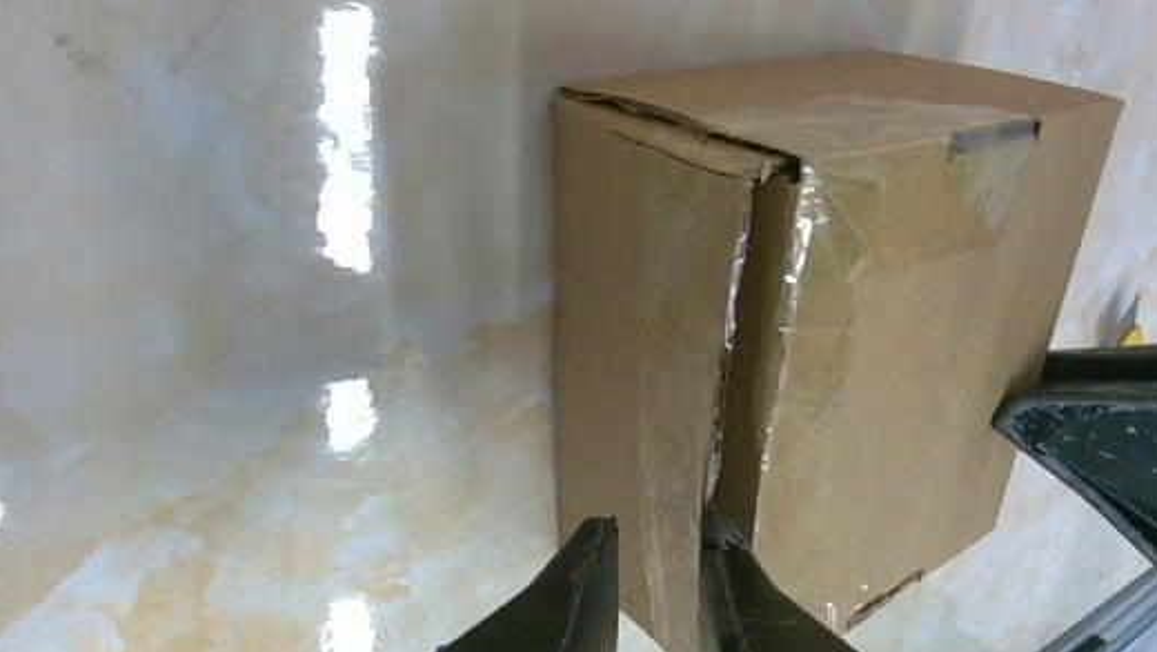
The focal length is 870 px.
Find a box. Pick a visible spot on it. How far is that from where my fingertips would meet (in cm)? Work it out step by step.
Where the fingertips would meet: pixel (653, 538), depth ≈ 14.9 cm
Box: pixel (817, 252), depth ≈ 12.9 cm
Ahead = object depth - fingertip depth = 12.9 - 14.9 = -2.0 cm
Right of the fingertips ≈ 2.4 cm
Down from the fingertips ≈ -4.5 cm
Distance = √(ahead² + right² + down²) = √((-2.0)² + 2.4² + (-4.5)²) = 5.5 cm
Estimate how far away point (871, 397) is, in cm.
15.9
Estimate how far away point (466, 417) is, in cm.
17.8
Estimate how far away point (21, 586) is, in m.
0.134
